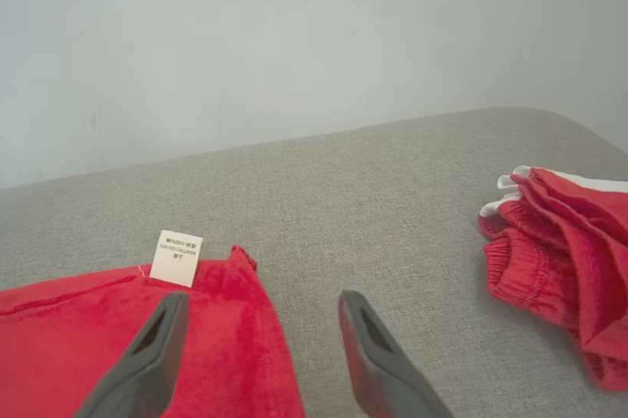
Report the depth value at the garment at (627, 261). Answer in centimetres. No need to be exact. Answer: Approx. 15 centimetres.
width check, the white label at (178, 247) vs 1 centimetre: is it wider
Return a boolean. Answer: True
